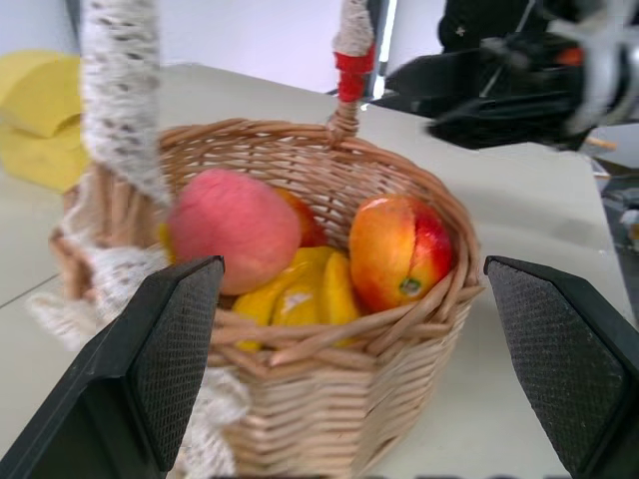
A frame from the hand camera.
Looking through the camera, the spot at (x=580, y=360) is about 6.7 centimeters away.
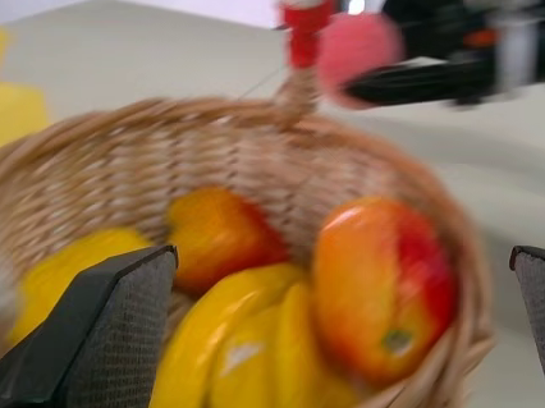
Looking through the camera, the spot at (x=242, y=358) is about 19.0 centimeters away.
